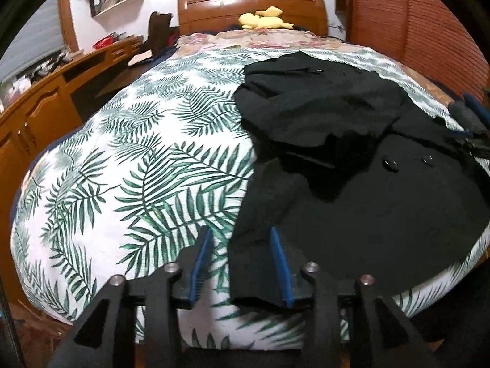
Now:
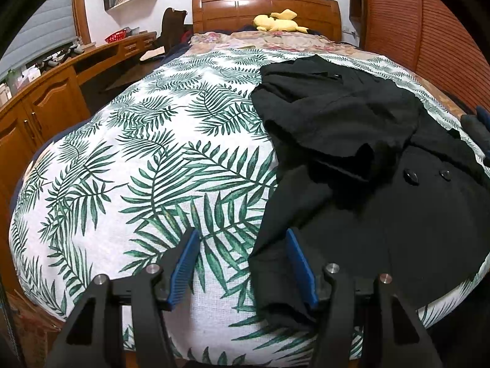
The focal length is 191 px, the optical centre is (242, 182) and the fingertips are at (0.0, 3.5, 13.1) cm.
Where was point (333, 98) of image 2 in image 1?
[308, 93]
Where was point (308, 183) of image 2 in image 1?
[282, 174]
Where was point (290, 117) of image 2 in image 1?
[263, 113]
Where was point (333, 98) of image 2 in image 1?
[308, 92]
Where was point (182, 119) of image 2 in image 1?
[168, 122]
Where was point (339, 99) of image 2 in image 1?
[313, 92]
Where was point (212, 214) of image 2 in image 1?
[193, 203]
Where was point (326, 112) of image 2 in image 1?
[298, 106]
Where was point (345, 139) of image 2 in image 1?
[314, 130]
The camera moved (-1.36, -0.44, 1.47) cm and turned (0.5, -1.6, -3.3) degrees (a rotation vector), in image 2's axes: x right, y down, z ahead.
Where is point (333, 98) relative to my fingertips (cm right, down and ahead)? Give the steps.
Same point in image 1: (308, 93)
Lens distortion: too large to triangulate
Depth ≈ 17.0 cm
Right of the camera ≈ 9.6 cm
Down from the camera ≈ -8.8 cm
From the fingertips = (right, down, depth) - fingertips = (9.6, -8.8, 17.0) - (0.0, 3.5, 13.1) = (9.6, -12.3, 3.9) cm
Is that point where the fingertips would close? no
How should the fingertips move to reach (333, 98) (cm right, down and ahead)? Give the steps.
Same point in image 1: (308, 92)
Lens distortion: too large to triangulate
Depth ≈ 17.1 cm
Right of the camera ≈ 9.6 cm
Down from the camera ≈ -9.0 cm
From the fingertips = (right, down, depth) - fingertips = (9.6, -9.0, 17.1) - (0.0, 3.5, 13.1) = (9.6, -12.5, 4.0) cm
Is that point where the fingertips would close? no
